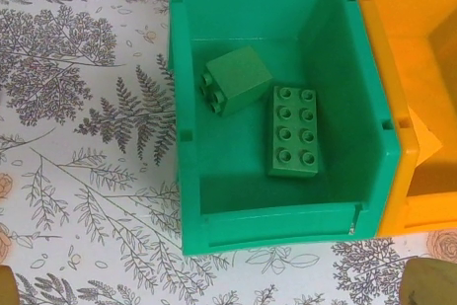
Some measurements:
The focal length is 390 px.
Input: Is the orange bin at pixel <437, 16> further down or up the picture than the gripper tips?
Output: The orange bin at pixel <437, 16> is further up in the picture.
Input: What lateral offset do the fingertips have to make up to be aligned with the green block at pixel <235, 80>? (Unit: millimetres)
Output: Best guess: 21 millimetres to the right.
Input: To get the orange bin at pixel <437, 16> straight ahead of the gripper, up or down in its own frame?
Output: You'd move up.
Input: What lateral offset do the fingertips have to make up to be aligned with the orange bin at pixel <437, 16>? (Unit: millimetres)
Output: Best guess: 187 millimetres to the right.
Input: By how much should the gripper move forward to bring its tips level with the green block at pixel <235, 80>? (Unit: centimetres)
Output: Approx. 19.0 centimetres.
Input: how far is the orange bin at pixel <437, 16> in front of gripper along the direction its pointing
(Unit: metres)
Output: 0.249 metres along the approach axis.
